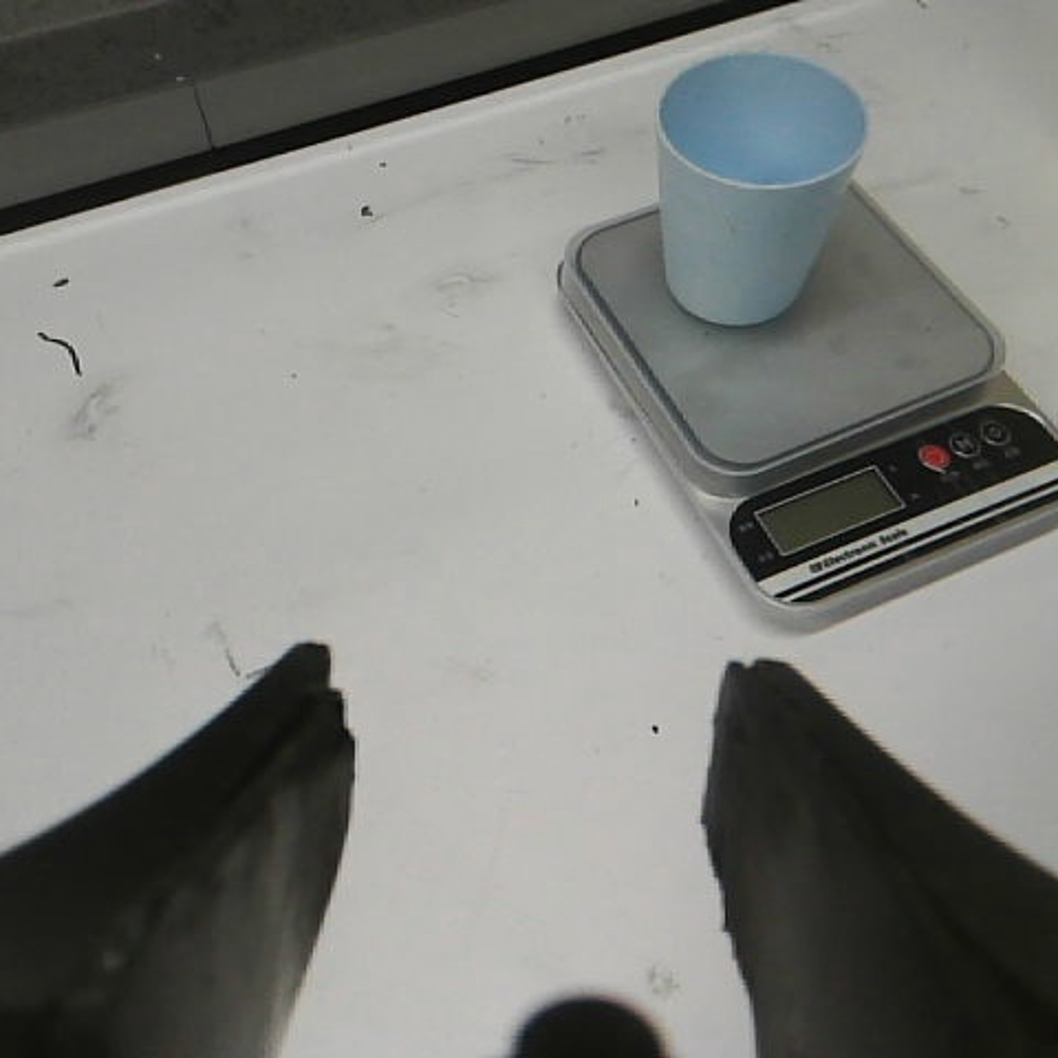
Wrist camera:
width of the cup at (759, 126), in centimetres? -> 6.4 centimeters
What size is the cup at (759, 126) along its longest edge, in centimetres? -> 9.9 centimeters
